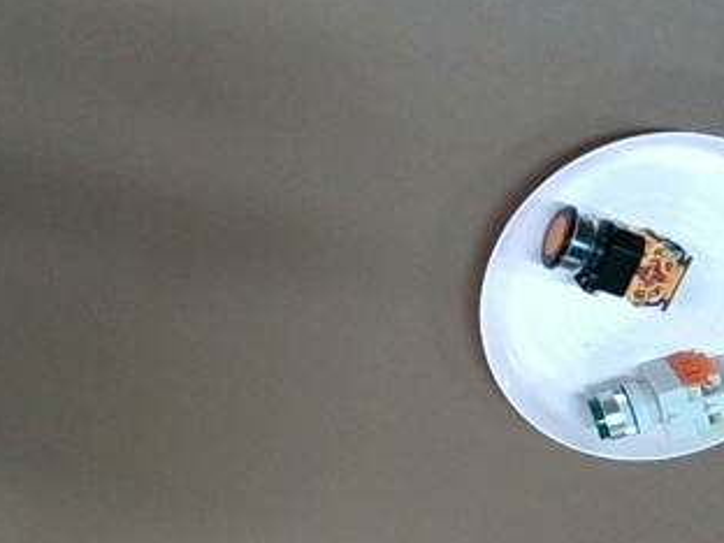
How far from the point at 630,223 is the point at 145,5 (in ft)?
0.890

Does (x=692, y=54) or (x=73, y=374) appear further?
(x=73, y=374)

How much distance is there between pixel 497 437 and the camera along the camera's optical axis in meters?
0.521

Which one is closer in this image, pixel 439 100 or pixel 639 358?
pixel 439 100

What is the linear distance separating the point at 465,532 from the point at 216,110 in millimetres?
288

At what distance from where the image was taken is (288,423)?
20.39 inches

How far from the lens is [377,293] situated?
19.40 inches

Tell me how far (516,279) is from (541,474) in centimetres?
12.5

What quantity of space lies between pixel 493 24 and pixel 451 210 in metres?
0.096

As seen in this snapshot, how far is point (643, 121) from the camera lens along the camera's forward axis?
46.3 cm

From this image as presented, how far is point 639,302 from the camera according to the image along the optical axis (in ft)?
1.520

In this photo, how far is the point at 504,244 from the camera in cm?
47.5

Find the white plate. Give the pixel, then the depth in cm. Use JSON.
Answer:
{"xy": [671, 402], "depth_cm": 47.3}

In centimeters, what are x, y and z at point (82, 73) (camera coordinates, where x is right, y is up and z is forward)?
(-14.3, 10.1, 45.3)

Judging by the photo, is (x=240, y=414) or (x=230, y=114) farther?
(x=240, y=414)

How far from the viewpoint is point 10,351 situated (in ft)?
1.652

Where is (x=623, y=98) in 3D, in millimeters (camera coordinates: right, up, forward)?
(131, 87, 460)

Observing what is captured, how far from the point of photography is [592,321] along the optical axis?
49.4 cm
